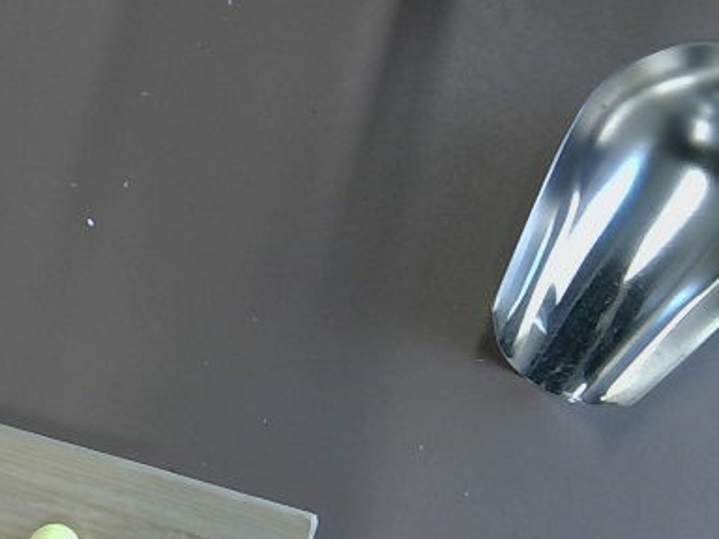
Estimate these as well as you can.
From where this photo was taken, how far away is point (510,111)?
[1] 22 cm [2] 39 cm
[2]
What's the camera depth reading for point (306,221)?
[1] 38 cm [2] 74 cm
[1]
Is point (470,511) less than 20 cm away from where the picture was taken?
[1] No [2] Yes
[1]
